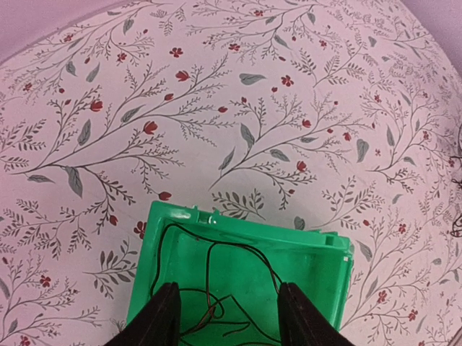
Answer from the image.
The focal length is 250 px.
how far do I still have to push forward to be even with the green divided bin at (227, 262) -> 3.8 in
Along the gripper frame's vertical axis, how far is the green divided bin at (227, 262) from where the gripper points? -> Down by 3.3 in
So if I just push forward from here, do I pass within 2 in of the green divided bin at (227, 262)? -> No
